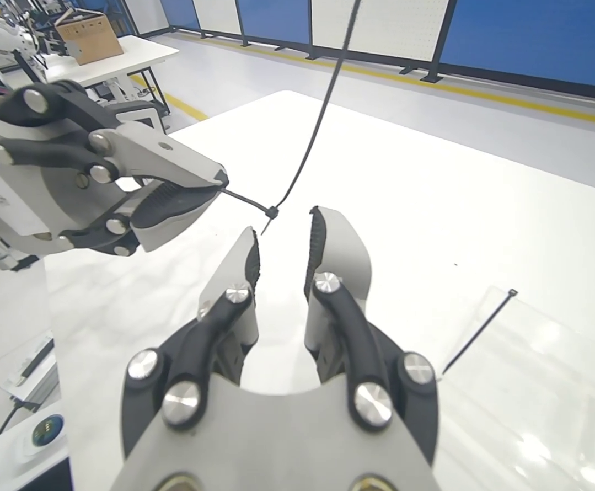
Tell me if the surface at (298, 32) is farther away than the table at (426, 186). yes
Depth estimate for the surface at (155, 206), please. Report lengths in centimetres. 11.9 cm
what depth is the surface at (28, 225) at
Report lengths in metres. 0.120 m
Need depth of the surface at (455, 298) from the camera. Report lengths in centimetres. 24.5 cm
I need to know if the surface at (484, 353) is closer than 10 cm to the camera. no
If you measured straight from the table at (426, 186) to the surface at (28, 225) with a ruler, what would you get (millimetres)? 396 mm
